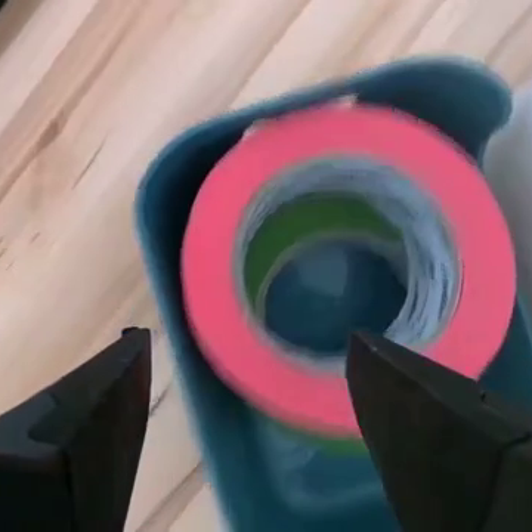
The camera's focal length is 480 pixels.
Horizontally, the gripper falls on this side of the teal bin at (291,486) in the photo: left
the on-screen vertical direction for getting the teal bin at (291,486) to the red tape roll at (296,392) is up
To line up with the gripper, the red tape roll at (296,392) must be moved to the left in this image.
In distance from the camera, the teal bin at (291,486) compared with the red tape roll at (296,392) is farther.
